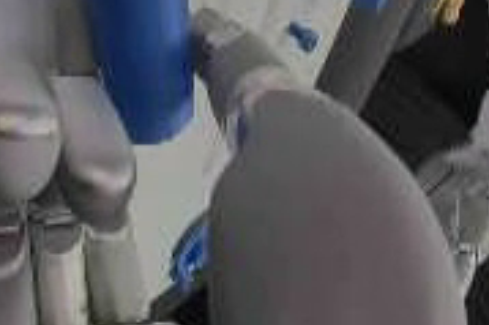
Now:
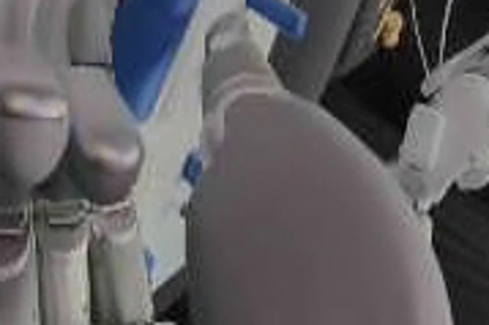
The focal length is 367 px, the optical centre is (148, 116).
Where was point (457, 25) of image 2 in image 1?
out of view
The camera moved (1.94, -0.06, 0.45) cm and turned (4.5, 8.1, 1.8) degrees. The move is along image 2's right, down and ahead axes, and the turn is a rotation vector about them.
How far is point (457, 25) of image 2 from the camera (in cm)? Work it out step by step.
Match in image 1: out of view, so can't triangulate
Depth ~ 206.9 cm
